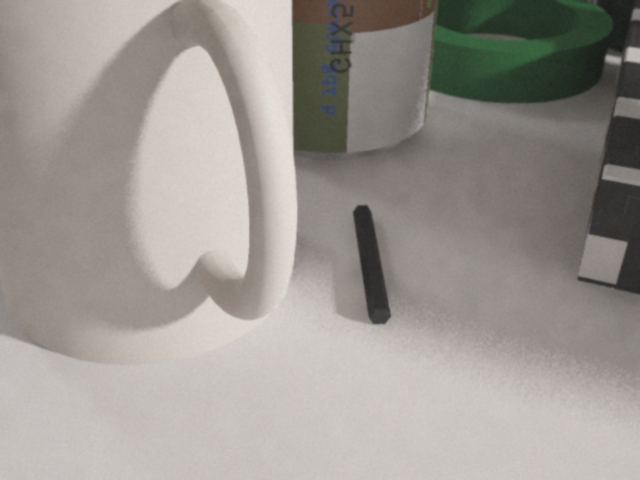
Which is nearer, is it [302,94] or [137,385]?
[137,385]

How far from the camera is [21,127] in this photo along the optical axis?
0.174 meters

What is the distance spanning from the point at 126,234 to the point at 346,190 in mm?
116

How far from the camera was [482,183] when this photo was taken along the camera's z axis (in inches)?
11.55

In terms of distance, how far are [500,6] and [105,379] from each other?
307 mm

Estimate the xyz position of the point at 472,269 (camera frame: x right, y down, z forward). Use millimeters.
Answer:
(48, 9, 248)

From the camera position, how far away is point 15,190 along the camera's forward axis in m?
0.186

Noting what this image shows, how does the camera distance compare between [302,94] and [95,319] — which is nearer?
[95,319]

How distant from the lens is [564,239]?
26.3cm

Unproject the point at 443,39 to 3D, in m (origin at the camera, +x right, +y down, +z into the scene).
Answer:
(0.055, -0.090, 0.351)

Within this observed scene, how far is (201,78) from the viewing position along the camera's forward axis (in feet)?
0.568

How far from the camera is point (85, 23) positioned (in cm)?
15.8

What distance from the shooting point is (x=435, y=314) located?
230 millimetres

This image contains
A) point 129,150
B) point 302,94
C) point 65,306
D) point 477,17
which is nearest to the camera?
point 129,150

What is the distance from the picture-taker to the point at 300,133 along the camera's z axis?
0.973 ft

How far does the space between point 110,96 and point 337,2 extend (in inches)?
4.80

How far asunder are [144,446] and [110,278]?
0.042 meters

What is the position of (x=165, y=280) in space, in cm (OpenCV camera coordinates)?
(-3.9, 1.0, 19.7)

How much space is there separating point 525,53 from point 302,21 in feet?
0.382

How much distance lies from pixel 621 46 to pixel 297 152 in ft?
0.649

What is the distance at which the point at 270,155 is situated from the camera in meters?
0.150

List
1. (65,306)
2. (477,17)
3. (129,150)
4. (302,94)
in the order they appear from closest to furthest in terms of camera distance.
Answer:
(129,150), (65,306), (302,94), (477,17)
